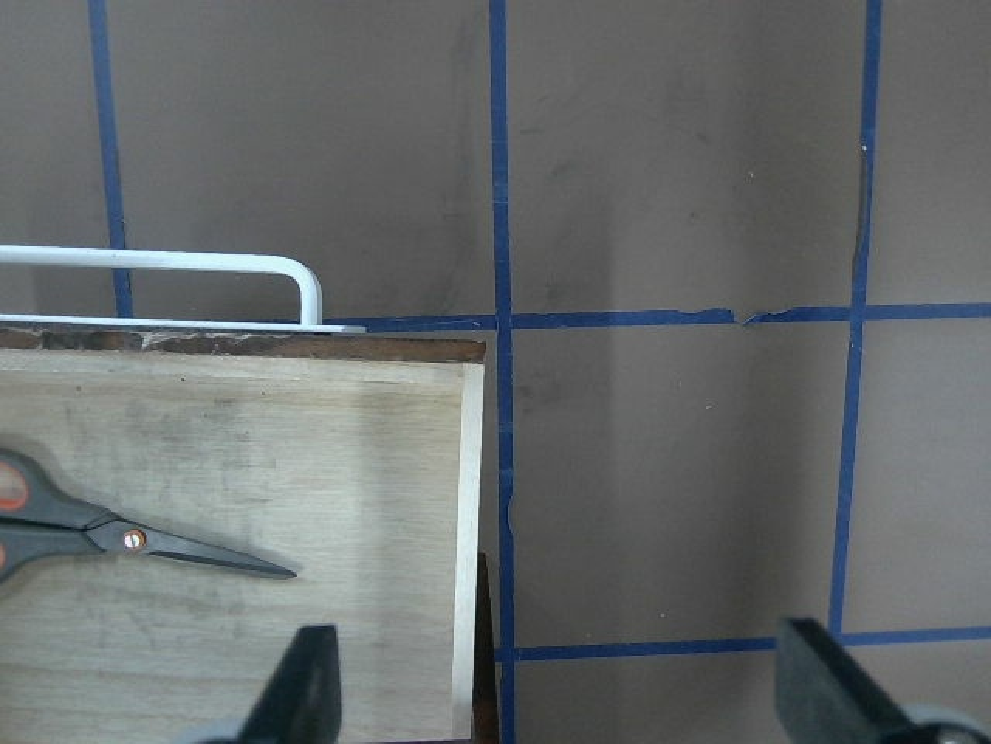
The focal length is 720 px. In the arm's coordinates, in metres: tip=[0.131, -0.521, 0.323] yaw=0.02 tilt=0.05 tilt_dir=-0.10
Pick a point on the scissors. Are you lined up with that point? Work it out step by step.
Scissors: at (47, 523)
Where the gripper would land: (498, 408)
Error right in the picture ≈ -0.229 m
Error up in the picture ≈ -0.029 m
Picture right, in the arm's axes = (cos(yaw), sin(yaw)) = (cos(0.02), sin(0.02)) = (1.000, 0.020)
Picture up, in the arm's axes = (-sin(yaw), cos(yaw)) = (-0.020, 1.000)
Move = error right × picture right + error up × picture up = -0.229 × (1.000, 0.020) + (-0.029) × (-0.020, 1.000) = (-0.228, -0.034) m
Target = tip + move = (0.131, -0.521) + (-0.228, -0.034) = (-0.097, -0.555) m
Length of the move = √((-0.228)² + (-0.034)²) = 0.231 m
Lined up (within 0.02 m)? 0.231 ≥ 0.02, so no
